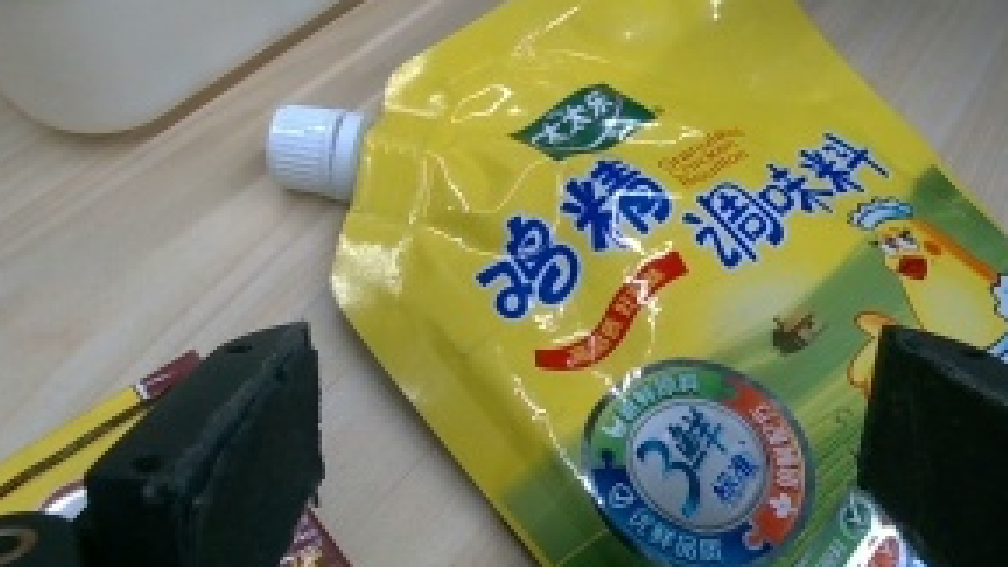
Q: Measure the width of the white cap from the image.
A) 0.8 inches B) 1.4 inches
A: A
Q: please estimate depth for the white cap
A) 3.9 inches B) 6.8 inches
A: B
